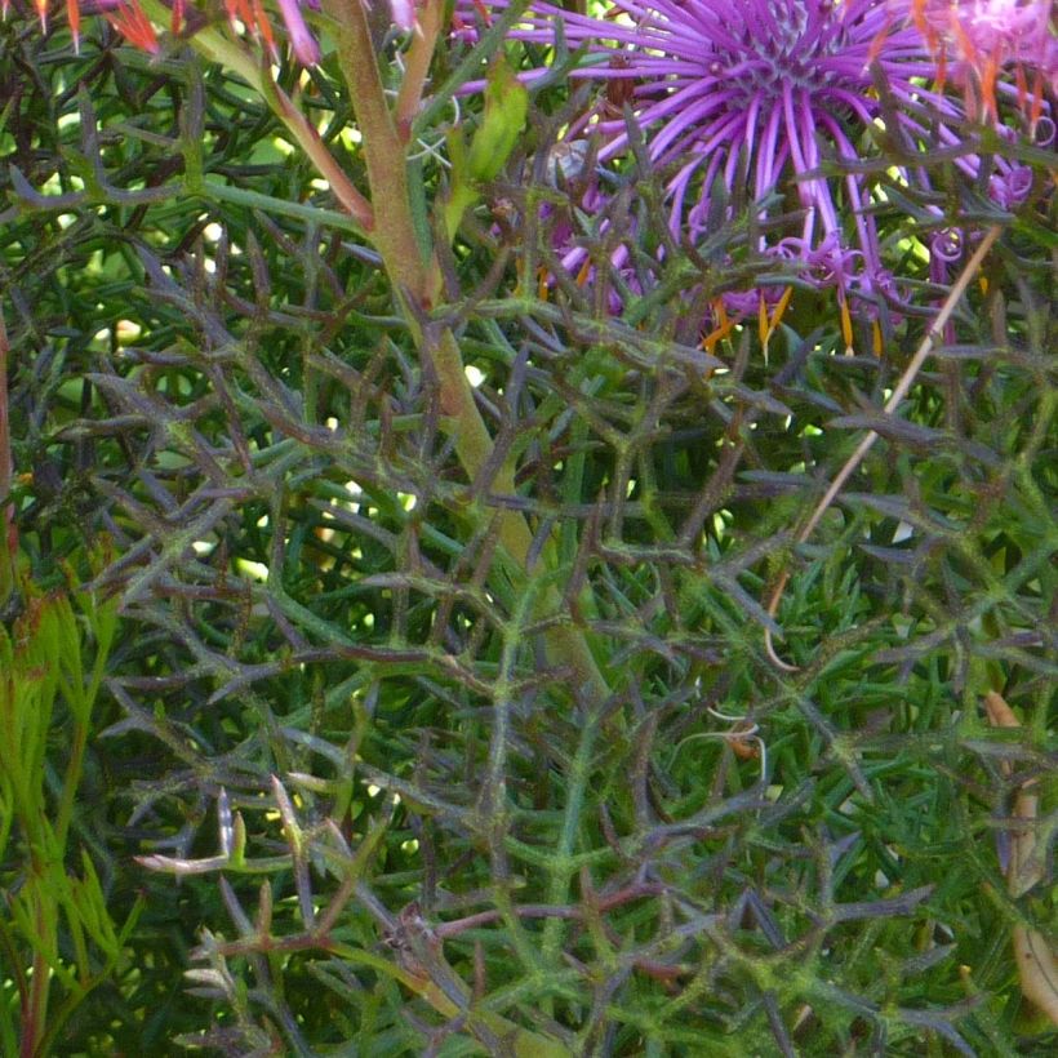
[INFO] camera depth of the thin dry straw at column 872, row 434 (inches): 12
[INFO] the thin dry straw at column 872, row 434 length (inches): 2
